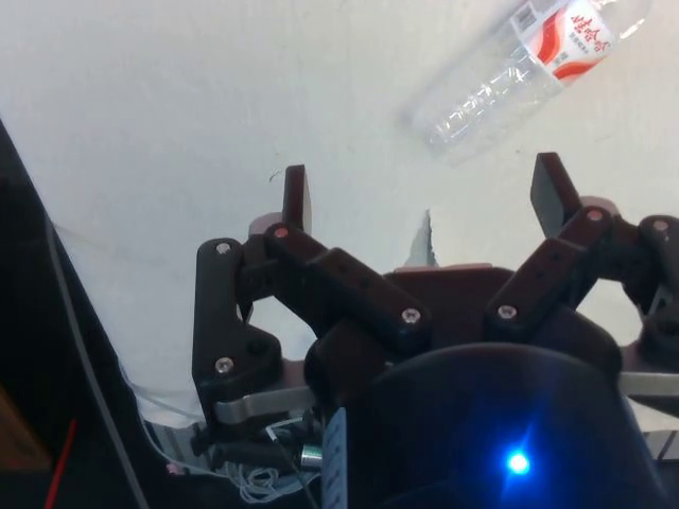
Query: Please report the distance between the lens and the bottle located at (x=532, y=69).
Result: I'd say 46.9 cm.
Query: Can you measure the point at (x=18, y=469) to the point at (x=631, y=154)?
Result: ~98.8 cm
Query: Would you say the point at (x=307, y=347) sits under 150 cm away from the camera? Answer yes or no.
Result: Yes
